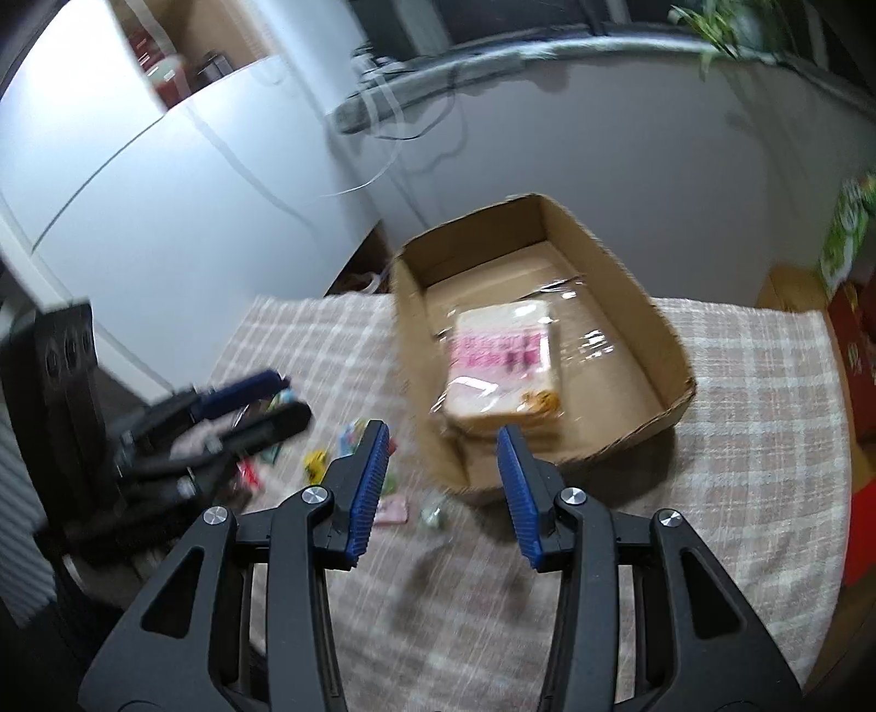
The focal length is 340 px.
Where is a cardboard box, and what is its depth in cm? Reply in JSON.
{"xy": [500, 253], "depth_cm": 35.1}
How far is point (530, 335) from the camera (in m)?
0.235
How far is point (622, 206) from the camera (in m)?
0.532
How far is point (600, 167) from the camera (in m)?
0.491
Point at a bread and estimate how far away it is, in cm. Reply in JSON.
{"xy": [503, 377], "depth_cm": 21.8}
